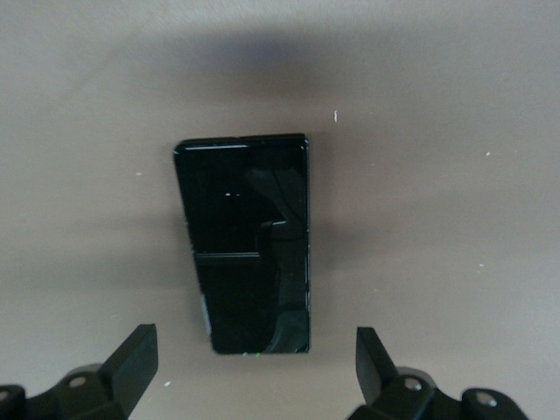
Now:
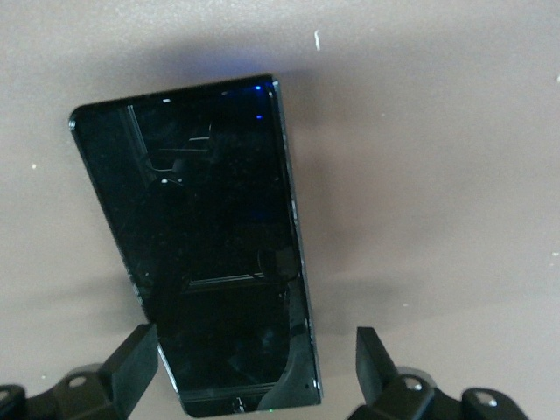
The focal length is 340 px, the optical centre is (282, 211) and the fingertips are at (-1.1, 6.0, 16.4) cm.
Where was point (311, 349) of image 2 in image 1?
[307, 316]
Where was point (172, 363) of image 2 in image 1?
[211, 313]
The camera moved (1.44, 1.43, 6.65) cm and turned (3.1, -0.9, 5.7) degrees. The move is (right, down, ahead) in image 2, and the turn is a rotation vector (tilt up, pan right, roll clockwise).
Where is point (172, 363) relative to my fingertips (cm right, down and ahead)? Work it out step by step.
In image 1: (211, 313)
Lens distortion: small
Corrected for the turn = (211, 313) rotated by (-3.1, 0.9, -5.7) degrees = (227, 339)
Shift in x = 227 - 172 = 55 px
Pixels from centre = 227 - 282 = -55 px
Depth = (focal length * move right - pixels from centre * move ahead) / shift = (340 * 1.44 - (-55) * 6.65) / 55 = (489.6 - (-365.75)) / 55 = 855.35 / 55 = 15.6 cm
Right of the camera = (x - centre x) * depth / focal length = (172 - 282) * 15.6 / 340 = -5.0 cm
Down from the camera = (y - centre y) * depth / focal length = (363 - 211) * 15.6 / 340 = 7.0 cm
Offset = (right, down, depth) - fingertips = (-5.0, 7.0, 15.6) - (-1.1, 6.0, 16.4) = (-3.9, 1.0, -0.8) cm
Between the fingers? maybe
